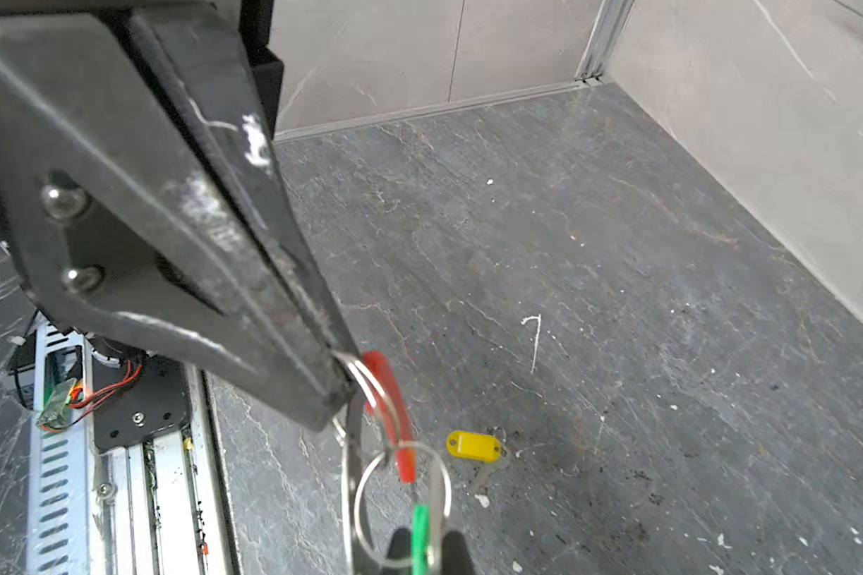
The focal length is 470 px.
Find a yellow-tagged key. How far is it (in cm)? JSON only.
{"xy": [473, 446], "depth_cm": 42.2}
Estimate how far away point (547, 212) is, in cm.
61.6
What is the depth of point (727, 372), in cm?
50.3
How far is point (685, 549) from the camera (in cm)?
39.7
